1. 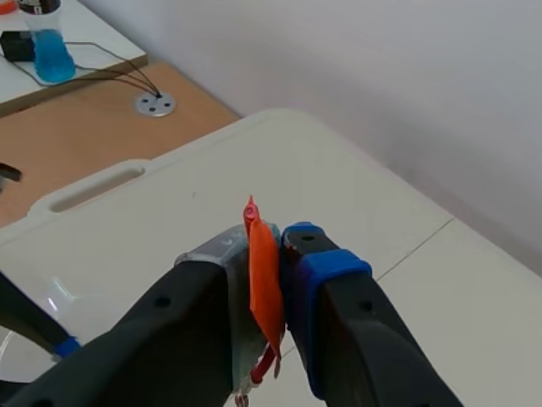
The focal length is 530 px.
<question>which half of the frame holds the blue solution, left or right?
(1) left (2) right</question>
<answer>1</answer>
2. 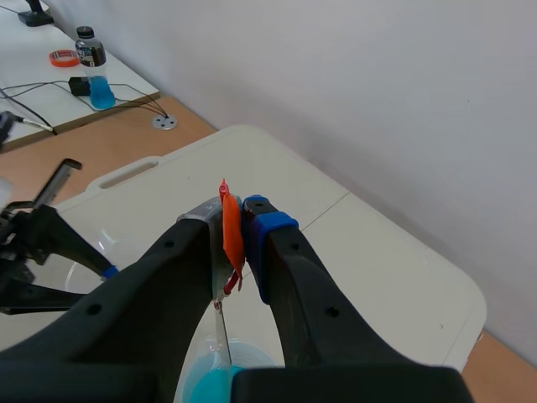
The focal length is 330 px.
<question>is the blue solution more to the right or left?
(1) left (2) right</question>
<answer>1</answer>
